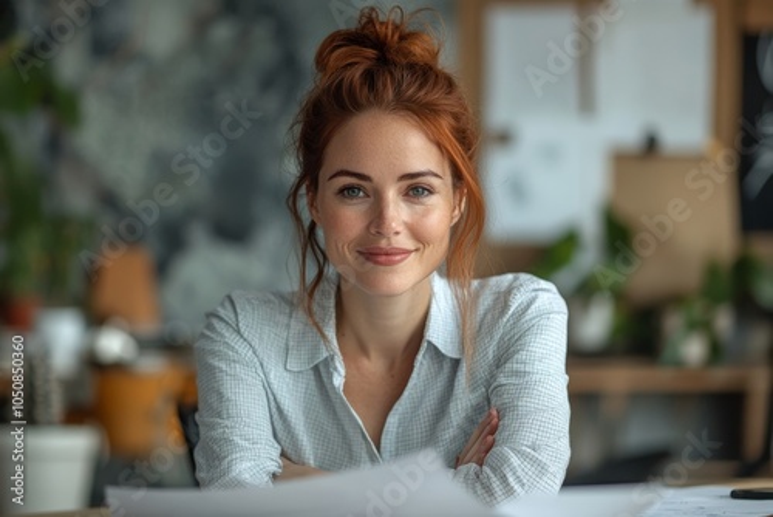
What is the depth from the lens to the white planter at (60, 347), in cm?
594.9
